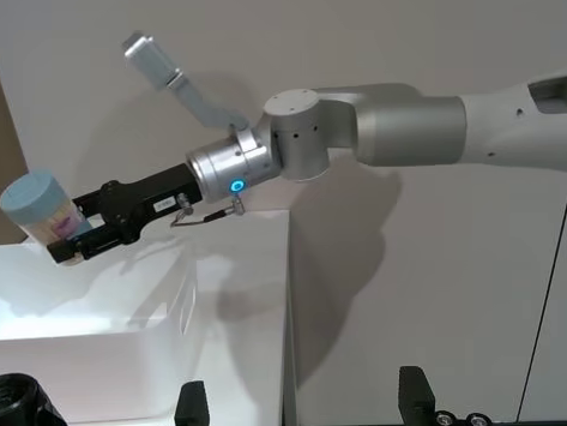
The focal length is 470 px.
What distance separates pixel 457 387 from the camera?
1103 mm

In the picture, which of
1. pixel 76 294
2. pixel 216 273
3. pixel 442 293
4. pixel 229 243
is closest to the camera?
pixel 76 294

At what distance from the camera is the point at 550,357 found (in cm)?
107.2

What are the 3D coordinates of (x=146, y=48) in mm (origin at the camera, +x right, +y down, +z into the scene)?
(-112, -134, 392)

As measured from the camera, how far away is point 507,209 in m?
0.915

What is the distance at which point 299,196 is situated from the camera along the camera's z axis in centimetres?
89.8

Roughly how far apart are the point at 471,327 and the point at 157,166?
74.7cm

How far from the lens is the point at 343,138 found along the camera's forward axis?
1.584ft

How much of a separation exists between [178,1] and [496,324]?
0.903m

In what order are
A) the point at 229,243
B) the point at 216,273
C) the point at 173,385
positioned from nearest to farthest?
the point at 173,385 → the point at 216,273 → the point at 229,243

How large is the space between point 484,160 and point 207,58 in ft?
1.709

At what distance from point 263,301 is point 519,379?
78.6cm

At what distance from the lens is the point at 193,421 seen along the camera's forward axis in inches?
6.07

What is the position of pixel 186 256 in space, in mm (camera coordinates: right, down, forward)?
(-120, 54, 584)

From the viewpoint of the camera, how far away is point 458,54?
78.8 cm

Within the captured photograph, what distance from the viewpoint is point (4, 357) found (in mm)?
412

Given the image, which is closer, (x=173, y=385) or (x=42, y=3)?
(x=173, y=385)

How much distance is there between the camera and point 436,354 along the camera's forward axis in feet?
3.485

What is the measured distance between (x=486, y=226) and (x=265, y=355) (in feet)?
1.924

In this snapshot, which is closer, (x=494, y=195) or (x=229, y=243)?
(x=229, y=243)

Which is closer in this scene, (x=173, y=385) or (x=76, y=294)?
(x=173, y=385)

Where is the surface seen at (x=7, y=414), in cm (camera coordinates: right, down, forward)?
(-16.0, 11.7, 26.6)

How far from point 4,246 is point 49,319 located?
10.8 cm
